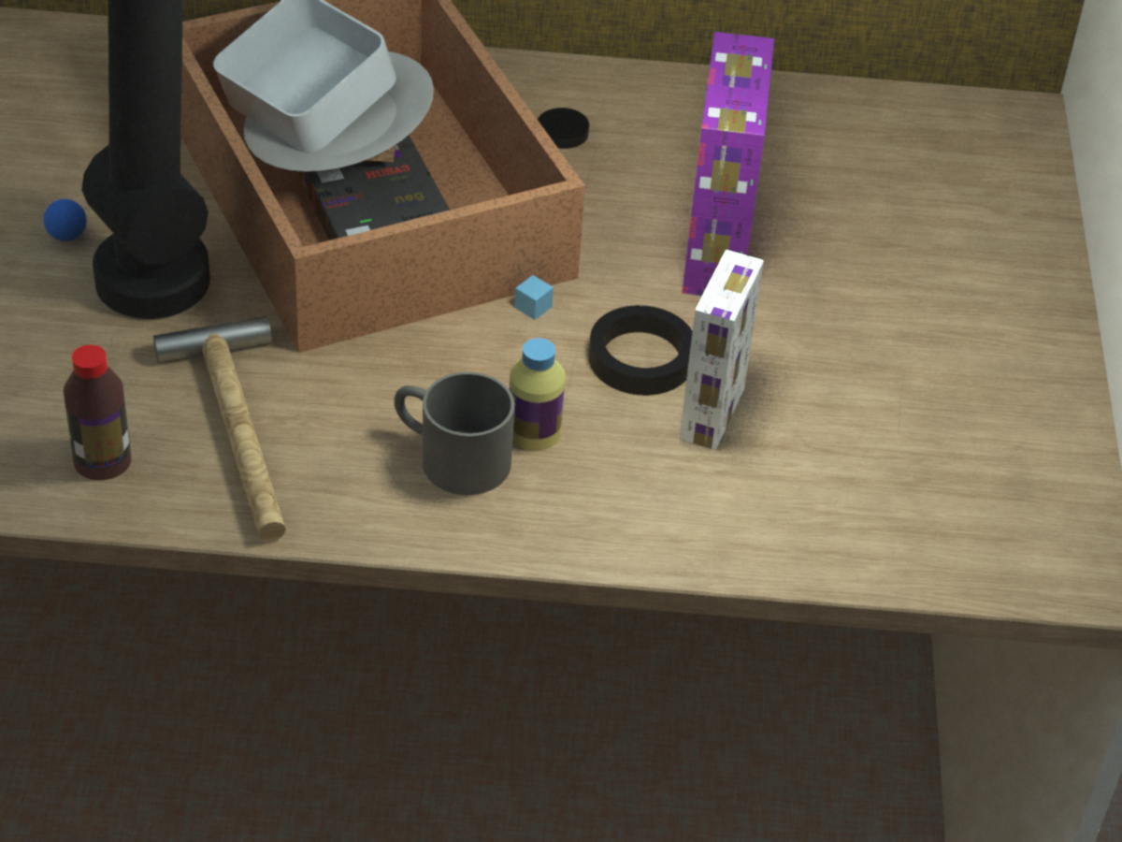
Relative to the camera, the bin at (305, 72) sits at a depth of 2.4 m.
The box at (728, 154) is at a depth of 2.1 m.
Checking point (628, 265) against point (802, 703), the one with less depth is point (628, 265).
Looking through the camera, point (472, 85) is about 2.4 m away.
From the lens, point (463, 164) is about 2.4 m away.
